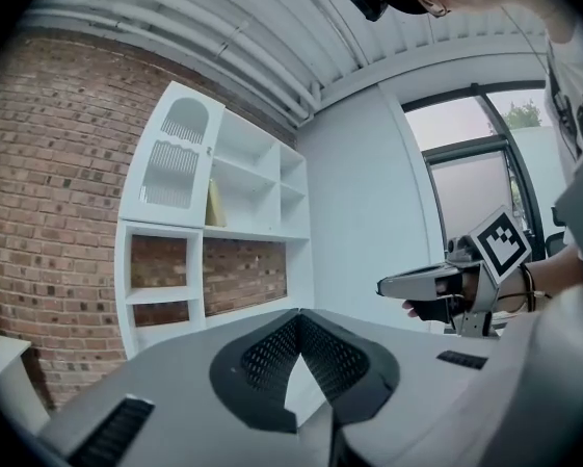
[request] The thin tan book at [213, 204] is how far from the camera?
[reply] 64.0 centimetres
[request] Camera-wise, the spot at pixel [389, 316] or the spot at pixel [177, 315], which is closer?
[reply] the spot at pixel [177, 315]
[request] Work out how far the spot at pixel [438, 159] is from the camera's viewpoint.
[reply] 95.3 centimetres
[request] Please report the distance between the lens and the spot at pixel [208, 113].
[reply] 59.1 centimetres
